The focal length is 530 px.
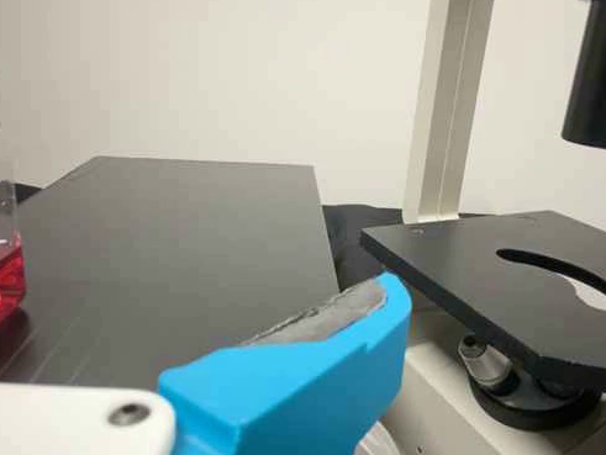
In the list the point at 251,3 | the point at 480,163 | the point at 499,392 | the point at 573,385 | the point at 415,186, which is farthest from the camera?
the point at 480,163

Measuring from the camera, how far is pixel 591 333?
9.75 inches

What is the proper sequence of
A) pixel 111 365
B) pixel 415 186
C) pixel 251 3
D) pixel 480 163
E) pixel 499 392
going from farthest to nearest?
pixel 480 163
pixel 251 3
pixel 415 186
pixel 499 392
pixel 111 365

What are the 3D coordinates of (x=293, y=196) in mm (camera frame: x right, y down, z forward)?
(-9, -30, 516)

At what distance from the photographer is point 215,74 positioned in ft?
3.039

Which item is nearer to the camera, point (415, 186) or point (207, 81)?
point (415, 186)

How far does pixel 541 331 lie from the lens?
24.6 centimetres

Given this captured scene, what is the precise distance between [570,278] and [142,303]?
0.842 feet

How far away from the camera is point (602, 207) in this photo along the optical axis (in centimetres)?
102.1

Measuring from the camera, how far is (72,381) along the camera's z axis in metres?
0.238

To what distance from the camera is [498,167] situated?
992mm

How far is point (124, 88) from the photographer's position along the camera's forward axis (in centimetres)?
93.5

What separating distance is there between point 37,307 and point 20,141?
2.561ft

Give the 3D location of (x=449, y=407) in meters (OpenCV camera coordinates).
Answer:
(0.093, 0.113, 0.339)

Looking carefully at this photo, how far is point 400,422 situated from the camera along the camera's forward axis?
39.2 centimetres

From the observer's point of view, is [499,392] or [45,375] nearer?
[45,375]

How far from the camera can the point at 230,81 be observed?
36.66 inches

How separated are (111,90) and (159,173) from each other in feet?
1.449

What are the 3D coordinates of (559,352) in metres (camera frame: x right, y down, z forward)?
(0.111, 0.054, 0.230)

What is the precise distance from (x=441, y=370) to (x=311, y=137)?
660 mm

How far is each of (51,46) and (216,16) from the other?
277 millimetres

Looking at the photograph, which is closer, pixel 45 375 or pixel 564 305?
pixel 45 375

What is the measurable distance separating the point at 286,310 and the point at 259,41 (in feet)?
2.324
